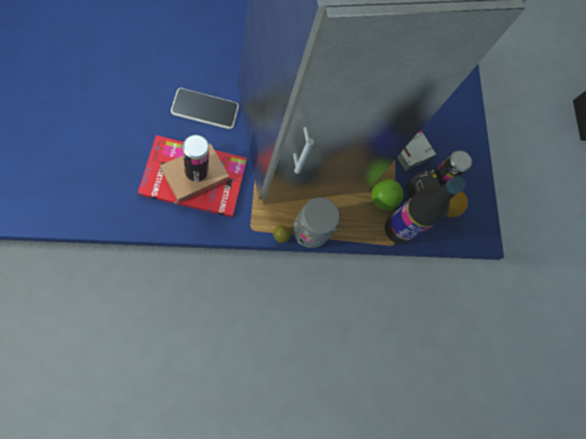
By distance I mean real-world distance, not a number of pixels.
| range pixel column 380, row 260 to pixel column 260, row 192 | 102.7 cm. |
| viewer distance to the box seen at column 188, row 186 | 114.2 cm. |
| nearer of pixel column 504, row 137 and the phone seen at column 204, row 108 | The phone seen at column 204, row 108. |
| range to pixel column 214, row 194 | 117.2 cm. |
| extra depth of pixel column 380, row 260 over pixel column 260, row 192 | 90.6 cm. |
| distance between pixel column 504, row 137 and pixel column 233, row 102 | 157.0 cm. |
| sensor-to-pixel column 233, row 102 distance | 125.8 cm. |
